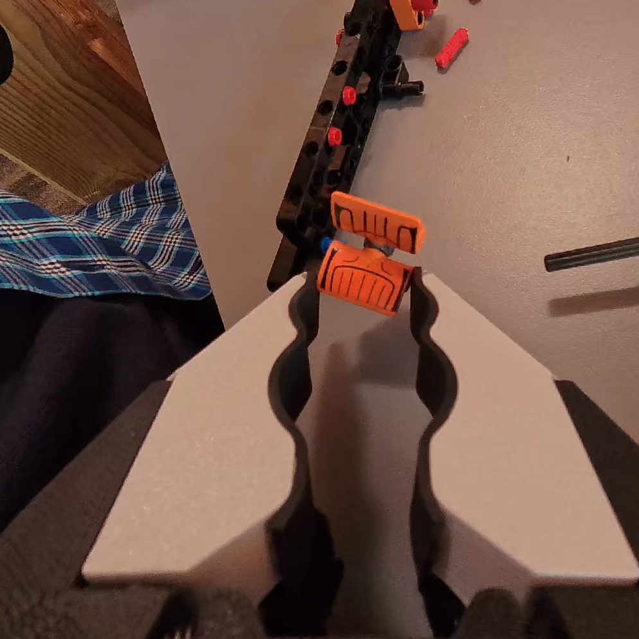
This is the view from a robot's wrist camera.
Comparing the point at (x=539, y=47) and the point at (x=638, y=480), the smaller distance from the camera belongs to the point at (x=638, y=480).
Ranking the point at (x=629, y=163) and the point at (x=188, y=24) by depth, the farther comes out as the point at (x=188, y=24).
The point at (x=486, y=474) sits 74 mm from the camera.
